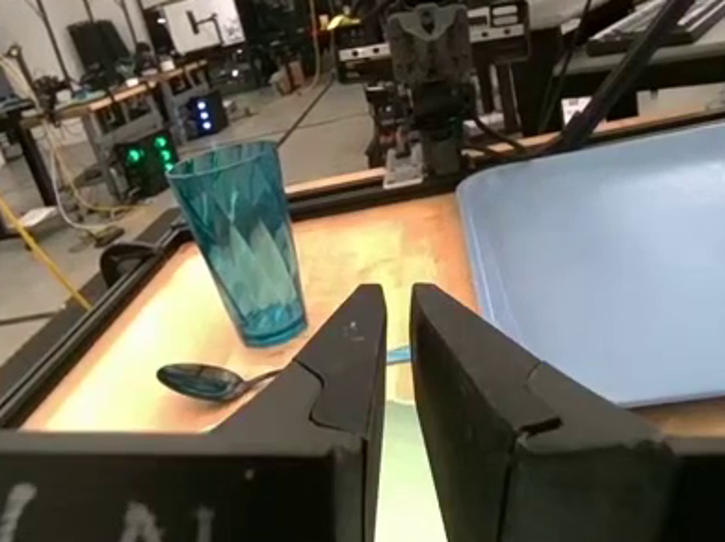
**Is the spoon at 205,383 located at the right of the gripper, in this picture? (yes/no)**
No.

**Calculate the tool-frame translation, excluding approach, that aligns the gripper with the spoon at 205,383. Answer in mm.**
Left: 108mm, down: 207mm.

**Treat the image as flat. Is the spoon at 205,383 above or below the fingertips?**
Below.

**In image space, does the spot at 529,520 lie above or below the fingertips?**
Below.

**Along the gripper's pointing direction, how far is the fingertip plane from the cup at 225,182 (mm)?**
Approximately 329mm.

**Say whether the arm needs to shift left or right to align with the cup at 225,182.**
Left.

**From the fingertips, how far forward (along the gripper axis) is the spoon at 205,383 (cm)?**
Approximately 27.1cm.

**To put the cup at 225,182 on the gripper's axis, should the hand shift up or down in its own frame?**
Down.

